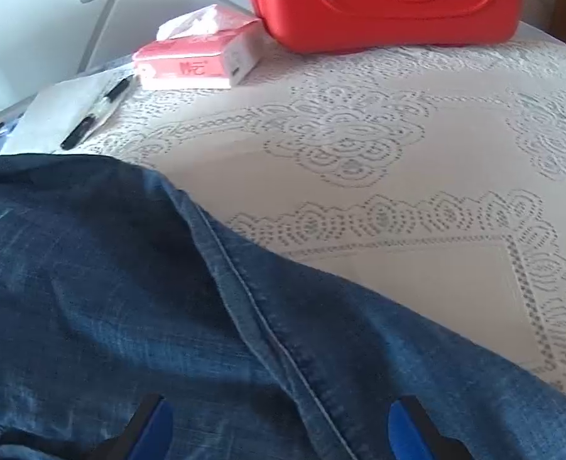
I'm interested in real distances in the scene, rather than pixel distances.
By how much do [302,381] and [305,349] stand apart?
0.049ft

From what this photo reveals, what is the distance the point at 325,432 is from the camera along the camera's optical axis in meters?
0.152

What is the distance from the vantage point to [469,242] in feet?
0.726

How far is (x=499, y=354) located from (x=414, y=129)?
0.187 m

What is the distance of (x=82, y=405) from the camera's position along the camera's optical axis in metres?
0.156

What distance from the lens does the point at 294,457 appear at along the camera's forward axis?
0.153m

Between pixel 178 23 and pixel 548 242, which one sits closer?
pixel 548 242

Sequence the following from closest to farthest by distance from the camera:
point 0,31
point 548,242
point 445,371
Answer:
point 445,371, point 548,242, point 0,31

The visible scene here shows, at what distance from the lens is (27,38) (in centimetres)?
54.9

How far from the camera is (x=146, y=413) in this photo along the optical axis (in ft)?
0.291

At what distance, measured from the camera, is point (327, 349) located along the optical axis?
0.172 m

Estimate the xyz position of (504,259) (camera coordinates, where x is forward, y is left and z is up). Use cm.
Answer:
(21.0, -13.6, -1.3)

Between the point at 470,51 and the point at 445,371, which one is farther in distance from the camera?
the point at 470,51

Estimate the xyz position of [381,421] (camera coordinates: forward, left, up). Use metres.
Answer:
(0.154, -0.045, -0.084)

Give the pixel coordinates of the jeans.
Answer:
[102,297]

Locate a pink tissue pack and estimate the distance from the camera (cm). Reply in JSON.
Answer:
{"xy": [196, 58], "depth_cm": 34.0}

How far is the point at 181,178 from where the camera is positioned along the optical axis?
0.297m

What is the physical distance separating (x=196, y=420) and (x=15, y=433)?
121 mm

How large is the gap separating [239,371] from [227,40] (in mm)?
300
